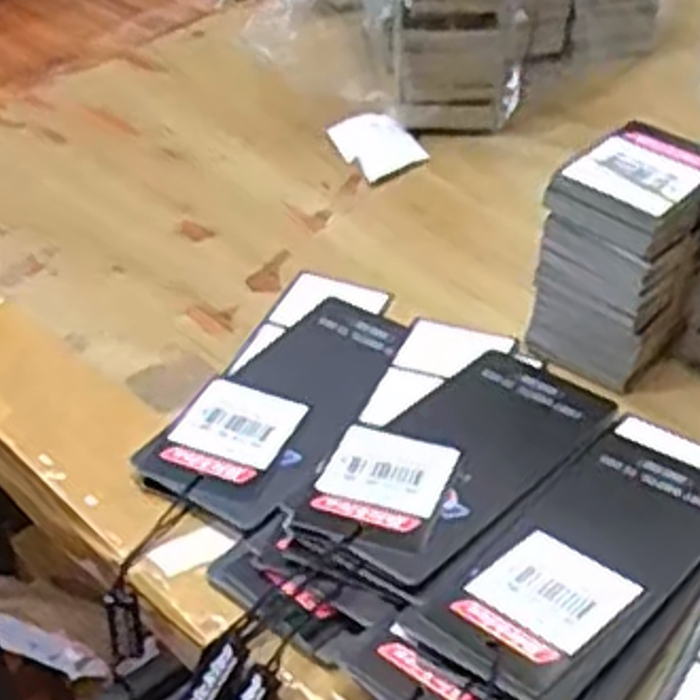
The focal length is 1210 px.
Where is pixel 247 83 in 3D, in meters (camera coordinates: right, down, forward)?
(-0.046, -0.119, 0.547)

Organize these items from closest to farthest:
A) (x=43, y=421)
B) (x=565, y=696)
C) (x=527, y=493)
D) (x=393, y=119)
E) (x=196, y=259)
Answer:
(x=565, y=696) → (x=527, y=493) → (x=43, y=421) → (x=196, y=259) → (x=393, y=119)

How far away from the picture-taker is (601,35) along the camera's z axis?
1.838 ft

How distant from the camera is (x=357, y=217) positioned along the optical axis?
48.5 centimetres

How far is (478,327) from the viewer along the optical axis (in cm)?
43.1

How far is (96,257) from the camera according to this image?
46.2 centimetres

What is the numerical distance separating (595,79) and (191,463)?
0.288m

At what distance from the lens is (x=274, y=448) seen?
37.8 cm

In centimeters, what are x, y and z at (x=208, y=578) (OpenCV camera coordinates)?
(-4.1, 6.6, 34.7)

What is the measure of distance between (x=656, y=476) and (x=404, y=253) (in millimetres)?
143

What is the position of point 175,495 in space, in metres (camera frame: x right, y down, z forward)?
(-0.054, 0.044, 0.367)

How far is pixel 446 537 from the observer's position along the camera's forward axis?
0.336 m

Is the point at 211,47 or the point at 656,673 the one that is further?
the point at 211,47

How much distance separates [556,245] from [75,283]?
178 mm

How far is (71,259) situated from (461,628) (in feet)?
0.749

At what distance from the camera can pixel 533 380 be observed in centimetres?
40.1

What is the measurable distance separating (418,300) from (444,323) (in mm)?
17

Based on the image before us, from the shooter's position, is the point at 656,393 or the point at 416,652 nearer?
the point at 416,652

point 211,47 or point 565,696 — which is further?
point 211,47

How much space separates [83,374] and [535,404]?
0.497 feet

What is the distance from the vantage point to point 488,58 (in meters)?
0.508

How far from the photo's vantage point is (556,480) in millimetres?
361

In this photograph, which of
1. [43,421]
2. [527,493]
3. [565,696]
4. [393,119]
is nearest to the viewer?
[565,696]
